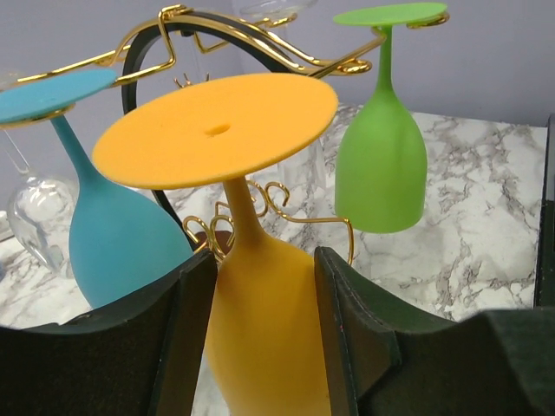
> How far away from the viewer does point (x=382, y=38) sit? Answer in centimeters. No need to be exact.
21
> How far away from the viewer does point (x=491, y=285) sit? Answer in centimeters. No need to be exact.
37
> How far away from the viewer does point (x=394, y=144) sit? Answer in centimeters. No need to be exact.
26
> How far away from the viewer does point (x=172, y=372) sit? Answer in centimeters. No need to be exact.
9
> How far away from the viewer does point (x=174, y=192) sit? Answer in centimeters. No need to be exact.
59
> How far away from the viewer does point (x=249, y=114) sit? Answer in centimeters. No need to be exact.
10
